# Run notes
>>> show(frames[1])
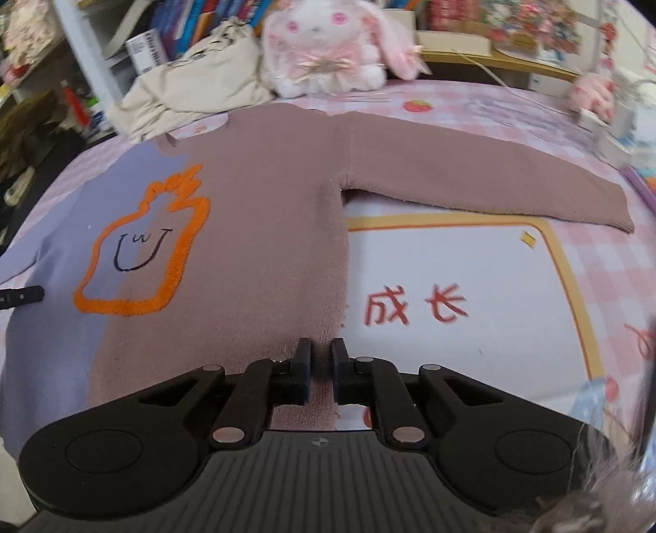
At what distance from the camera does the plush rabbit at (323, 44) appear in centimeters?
Roughly 31.0 cm.
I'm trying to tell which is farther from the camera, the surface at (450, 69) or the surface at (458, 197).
The surface at (450, 69).
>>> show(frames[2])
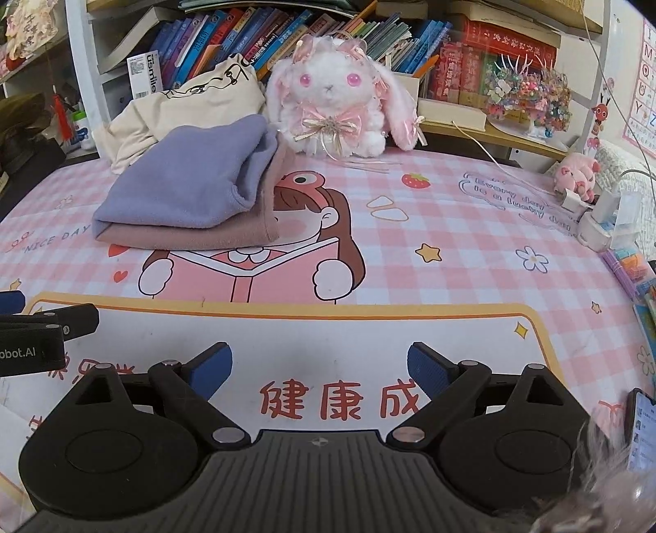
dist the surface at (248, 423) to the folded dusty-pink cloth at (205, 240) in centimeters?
Roughly 16.2 cm.
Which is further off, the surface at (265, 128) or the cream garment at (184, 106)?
The cream garment at (184, 106).
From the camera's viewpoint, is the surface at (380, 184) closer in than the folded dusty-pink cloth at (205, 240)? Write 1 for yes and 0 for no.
0
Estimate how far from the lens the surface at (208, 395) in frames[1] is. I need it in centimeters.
Roughly 7.3 cm.
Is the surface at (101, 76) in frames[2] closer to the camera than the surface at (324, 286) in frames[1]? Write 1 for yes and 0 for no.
0
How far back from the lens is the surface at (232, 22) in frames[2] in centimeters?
Roughly 37.4 cm.
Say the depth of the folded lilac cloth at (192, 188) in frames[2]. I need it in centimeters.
Roughly 26.5 cm.
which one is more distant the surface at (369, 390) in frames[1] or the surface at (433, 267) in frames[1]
The surface at (433, 267) in frames[1].
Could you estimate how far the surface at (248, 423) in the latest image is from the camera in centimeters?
Roughly 16.6 cm.
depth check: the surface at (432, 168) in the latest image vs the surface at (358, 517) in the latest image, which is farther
The surface at (432, 168) in the latest image.
